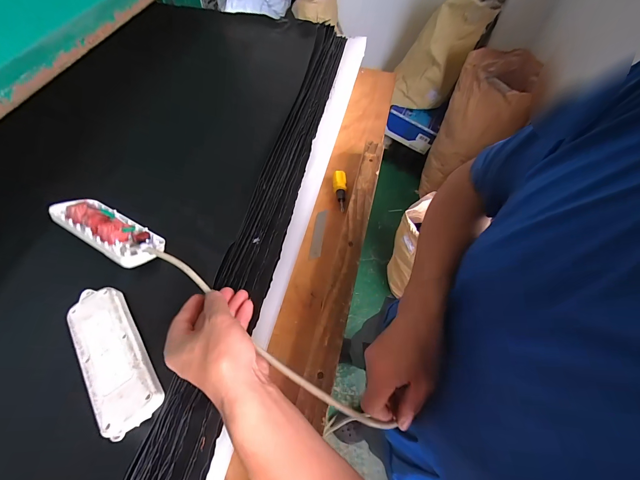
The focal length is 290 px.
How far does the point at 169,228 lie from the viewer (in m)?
0.406

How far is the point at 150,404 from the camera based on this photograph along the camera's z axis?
279 mm

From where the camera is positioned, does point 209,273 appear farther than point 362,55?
No

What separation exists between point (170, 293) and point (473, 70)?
1.627 metres

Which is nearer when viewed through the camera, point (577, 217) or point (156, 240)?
point (577, 217)

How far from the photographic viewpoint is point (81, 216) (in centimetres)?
37.6

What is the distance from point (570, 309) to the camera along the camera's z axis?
0.182m

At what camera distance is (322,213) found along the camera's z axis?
516 millimetres

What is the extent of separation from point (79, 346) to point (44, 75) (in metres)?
0.451

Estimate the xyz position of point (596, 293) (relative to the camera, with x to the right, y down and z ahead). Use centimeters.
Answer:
(16.6, 3.2, 17.2)

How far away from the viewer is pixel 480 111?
136.7 cm

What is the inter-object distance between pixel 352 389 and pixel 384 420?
3.499 feet

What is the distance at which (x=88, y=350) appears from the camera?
0.995 ft

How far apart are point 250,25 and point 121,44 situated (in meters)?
0.299

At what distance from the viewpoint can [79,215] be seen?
376 mm

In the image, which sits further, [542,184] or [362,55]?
[362,55]

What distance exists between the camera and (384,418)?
1.000ft

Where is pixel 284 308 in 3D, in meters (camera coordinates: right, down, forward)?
(-0.053, 0.102, 0.425)

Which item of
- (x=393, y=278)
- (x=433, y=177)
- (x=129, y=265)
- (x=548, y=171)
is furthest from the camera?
(x=433, y=177)

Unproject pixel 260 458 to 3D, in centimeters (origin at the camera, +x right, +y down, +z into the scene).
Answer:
(-4.3, 15.6, 20.5)

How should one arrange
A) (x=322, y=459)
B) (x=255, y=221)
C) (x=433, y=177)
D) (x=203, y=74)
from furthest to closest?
(x=433, y=177) → (x=203, y=74) → (x=255, y=221) → (x=322, y=459)

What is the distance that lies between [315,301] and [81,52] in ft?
1.939

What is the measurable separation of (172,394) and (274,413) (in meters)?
0.140
